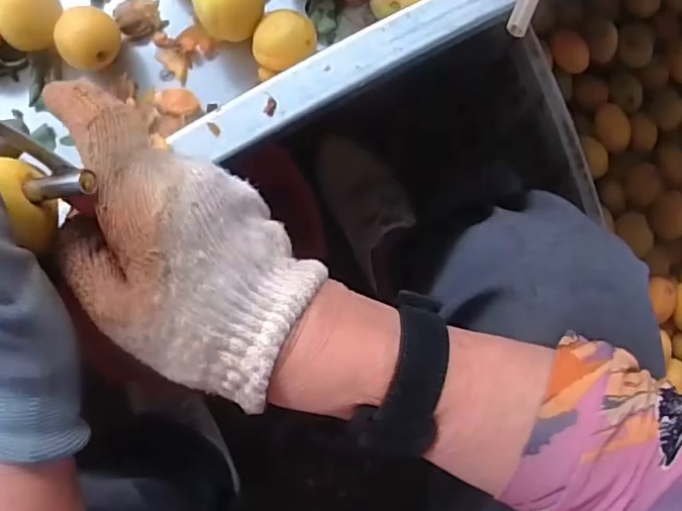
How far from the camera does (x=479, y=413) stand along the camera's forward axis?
0.240 m

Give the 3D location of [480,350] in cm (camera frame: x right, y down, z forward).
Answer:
(5.9, 3.7, 25.3)

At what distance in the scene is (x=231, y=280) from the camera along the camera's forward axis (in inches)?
8.87

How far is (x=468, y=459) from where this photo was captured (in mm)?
245

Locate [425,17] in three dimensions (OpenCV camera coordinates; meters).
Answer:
(0.052, -0.127, 0.321)

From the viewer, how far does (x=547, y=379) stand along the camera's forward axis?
0.248 metres

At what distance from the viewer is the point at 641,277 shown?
31.2cm

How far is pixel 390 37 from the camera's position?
0.318m

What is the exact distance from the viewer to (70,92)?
0.221 metres

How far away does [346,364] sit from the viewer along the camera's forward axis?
0.235m

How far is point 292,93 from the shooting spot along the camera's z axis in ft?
1.021

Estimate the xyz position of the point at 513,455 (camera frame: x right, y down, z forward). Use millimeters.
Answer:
(75, 78, 242)
